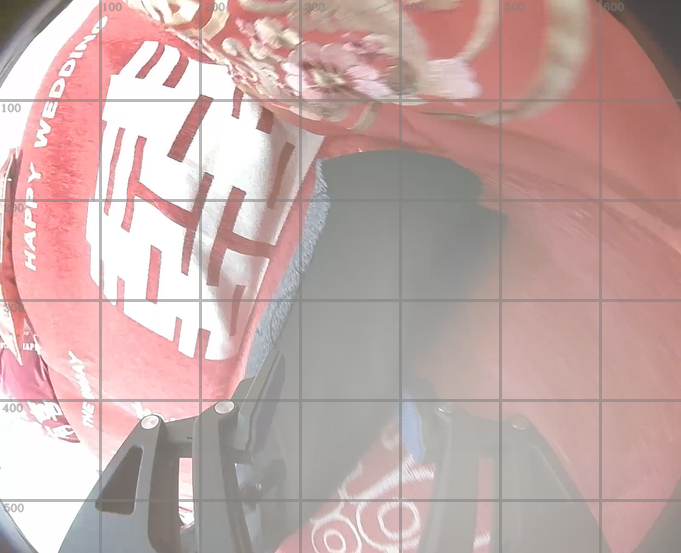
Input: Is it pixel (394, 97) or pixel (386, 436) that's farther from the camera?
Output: Pixel (386, 436) sits farther back.
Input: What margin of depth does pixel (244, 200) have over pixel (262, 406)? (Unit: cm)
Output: Estimated 16.3 centimetres.
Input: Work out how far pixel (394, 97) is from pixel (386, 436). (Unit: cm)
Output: ~13.9 centimetres
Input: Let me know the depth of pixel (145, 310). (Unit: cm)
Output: I'd estimate 26.6 centimetres.
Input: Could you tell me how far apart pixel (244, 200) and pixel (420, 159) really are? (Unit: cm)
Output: Around 19.8 centimetres, point to point.
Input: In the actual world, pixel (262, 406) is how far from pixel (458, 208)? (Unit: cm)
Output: That's roughly 10.2 centimetres.
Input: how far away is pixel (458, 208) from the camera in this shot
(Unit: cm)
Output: Approximately 8.9 centimetres.
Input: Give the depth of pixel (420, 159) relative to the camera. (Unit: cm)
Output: I'd estimate 9.5 centimetres.
